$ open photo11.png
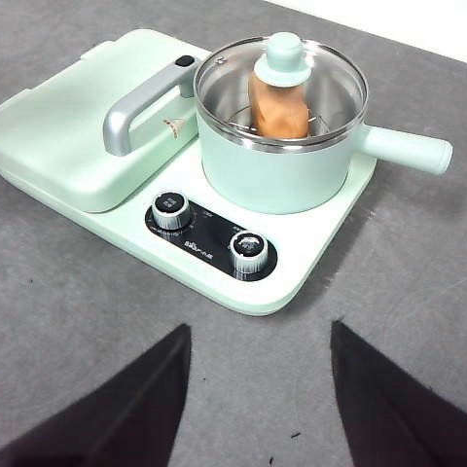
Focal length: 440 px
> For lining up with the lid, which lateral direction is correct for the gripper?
right
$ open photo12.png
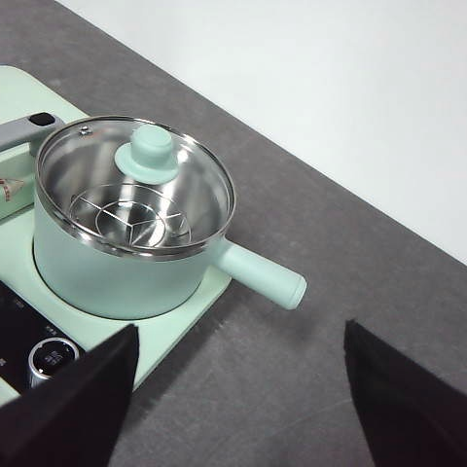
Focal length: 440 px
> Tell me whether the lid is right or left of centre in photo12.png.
left
